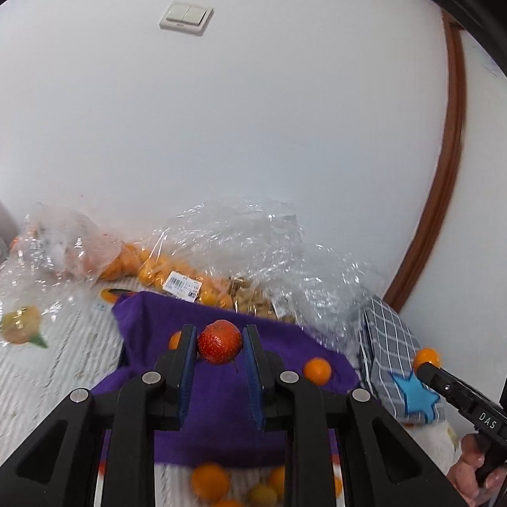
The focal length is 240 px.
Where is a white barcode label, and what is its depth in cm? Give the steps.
Pixel: (183, 286)
Opposite edges: (165, 280), (198, 294)
Size in the image = √((198 − 165)² + (294 − 280)²) = 36 px
Actual size ≈ 6.0 cm
Depth = focal length × actual size ÷ size in the image = 240 × 6.0 ÷ 36 = 40.0 cm
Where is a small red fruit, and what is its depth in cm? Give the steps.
Pixel: (220, 341)
Opposite edges: (207, 361), (232, 323)
Size in the image = √((232 − 207)² + (361 − 323)²) = 45 px
Actual size ≈ 2.2 cm
Depth = focal length × actual size ÷ size in the image = 240 × 2.2 ÷ 45 = 11.7 cm
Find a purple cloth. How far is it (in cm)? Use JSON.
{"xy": [222, 409], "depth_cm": 23.3}
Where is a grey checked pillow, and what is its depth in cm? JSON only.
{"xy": [390, 351], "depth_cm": 39.3}
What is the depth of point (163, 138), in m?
0.39
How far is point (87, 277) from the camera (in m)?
0.30
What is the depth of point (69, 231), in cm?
29.9
